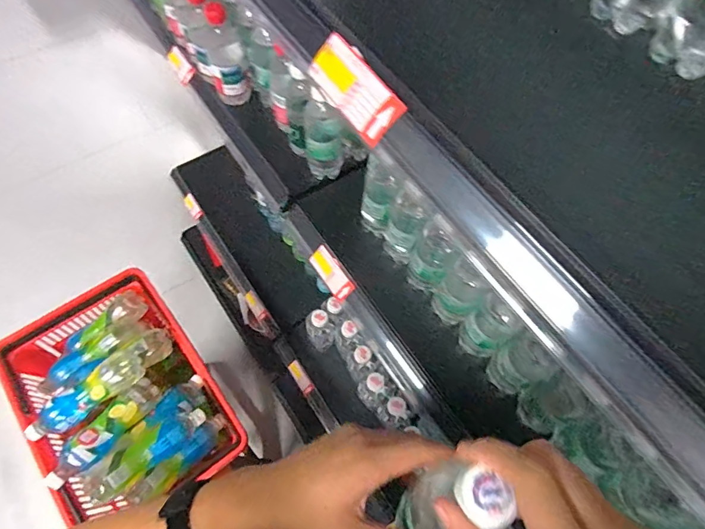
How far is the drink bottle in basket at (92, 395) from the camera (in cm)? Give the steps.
Edge pixels: (27, 440), (140, 357)
Physical size ≈ 26.6 cm
Size in the image = √((140 - 27)² + (440 - 357)²) = 140 px
Focal length ≈ 440 px
Depth = focal length × physical size / size in the image = 440 × 26.6 / 140 = 83.6 cm
